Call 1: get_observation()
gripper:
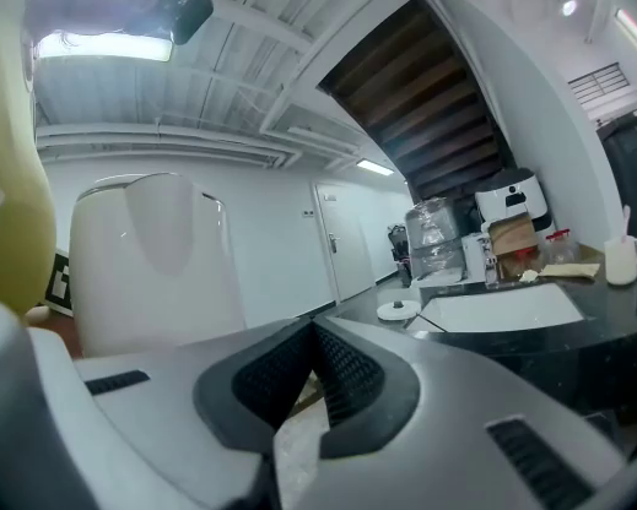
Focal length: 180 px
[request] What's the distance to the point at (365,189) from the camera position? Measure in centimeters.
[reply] 416 centimeters
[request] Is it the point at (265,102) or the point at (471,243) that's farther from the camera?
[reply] The point at (265,102)
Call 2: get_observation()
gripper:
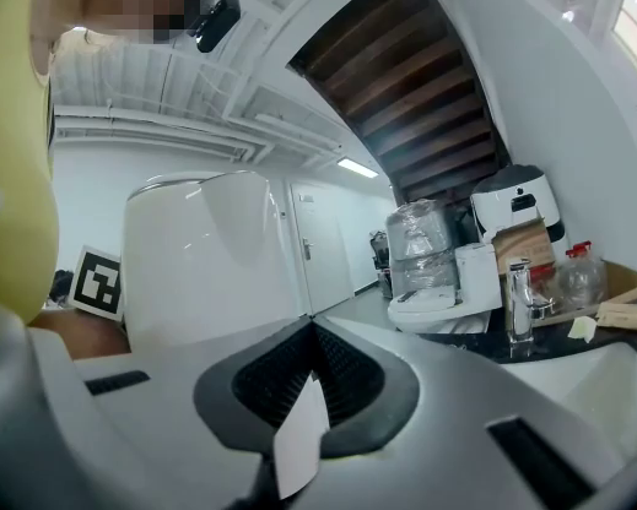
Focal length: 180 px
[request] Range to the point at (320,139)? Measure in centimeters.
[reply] 218 centimeters
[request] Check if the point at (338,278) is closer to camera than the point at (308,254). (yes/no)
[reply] No
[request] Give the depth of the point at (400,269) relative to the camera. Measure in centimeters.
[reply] 153 centimeters
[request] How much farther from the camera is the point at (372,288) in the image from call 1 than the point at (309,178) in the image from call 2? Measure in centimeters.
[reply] 61 centimeters
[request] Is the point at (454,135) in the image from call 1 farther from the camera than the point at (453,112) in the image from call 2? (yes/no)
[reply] Yes
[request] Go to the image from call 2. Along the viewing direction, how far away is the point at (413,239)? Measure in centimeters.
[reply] 141 centimeters
